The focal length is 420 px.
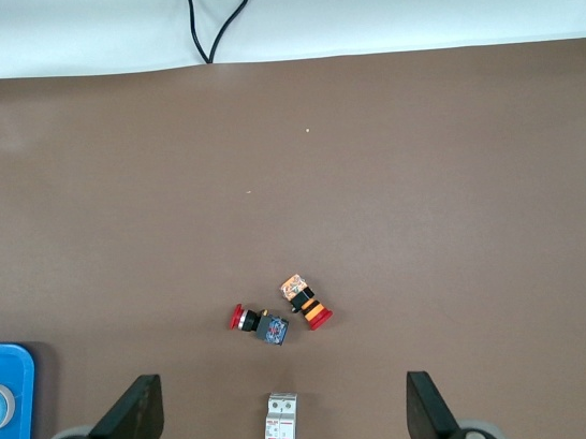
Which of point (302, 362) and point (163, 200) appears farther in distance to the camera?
point (163, 200)

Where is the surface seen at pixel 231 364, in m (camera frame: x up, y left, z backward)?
(-0.207, 0.088, -0.591)

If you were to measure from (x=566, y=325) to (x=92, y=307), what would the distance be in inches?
26.94

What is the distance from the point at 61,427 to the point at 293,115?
22.21 inches

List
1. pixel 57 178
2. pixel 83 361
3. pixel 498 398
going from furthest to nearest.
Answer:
1. pixel 57 178
2. pixel 83 361
3. pixel 498 398

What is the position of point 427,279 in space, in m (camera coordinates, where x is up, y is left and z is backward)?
(-0.087, -0.195, -0.589)

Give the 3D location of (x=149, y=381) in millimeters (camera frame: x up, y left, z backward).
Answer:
(-55, 49, -142)

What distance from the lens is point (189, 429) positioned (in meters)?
0.583

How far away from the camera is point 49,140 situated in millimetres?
654

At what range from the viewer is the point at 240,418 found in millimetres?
581

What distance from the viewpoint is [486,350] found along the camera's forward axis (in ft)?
1.873

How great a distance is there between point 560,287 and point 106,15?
2.649ft

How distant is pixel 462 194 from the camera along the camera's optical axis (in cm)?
60.1

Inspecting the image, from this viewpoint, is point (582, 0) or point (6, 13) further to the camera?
point (6, 13)

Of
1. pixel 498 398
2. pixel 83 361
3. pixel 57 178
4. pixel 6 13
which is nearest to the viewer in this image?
pixel 498 398

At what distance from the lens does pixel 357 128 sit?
625mm

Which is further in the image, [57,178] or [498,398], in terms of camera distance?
[57,178]

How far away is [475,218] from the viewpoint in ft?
1.954

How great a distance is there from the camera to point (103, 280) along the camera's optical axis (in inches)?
24.39

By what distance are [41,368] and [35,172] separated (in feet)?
0.959

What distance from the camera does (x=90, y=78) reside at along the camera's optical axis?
664 millimetres

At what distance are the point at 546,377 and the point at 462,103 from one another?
415 mm

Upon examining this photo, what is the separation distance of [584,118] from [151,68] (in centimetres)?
66.5
